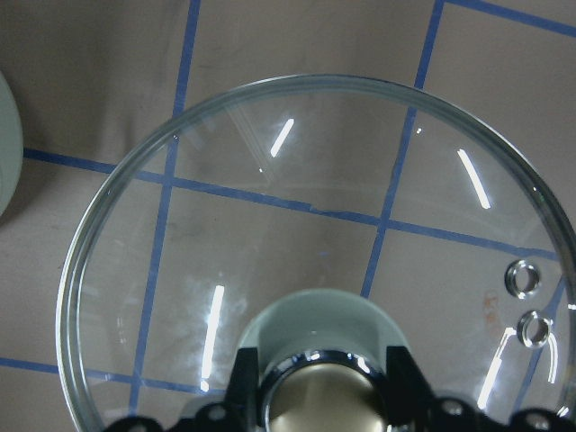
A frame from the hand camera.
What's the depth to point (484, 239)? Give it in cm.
40.7 cm.

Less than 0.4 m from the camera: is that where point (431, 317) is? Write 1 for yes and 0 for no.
0

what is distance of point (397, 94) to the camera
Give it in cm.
18.6 cm.

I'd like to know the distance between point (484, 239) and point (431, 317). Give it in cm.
12.9 cm.

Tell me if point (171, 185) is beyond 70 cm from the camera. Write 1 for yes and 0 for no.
0

